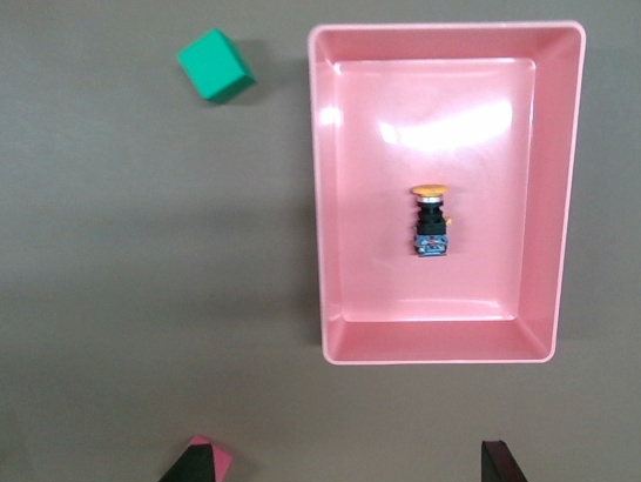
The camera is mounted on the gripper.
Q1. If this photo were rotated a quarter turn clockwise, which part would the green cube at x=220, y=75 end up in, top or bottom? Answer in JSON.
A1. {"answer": "top"}

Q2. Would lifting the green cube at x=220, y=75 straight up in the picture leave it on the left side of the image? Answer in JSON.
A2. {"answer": "yes"}

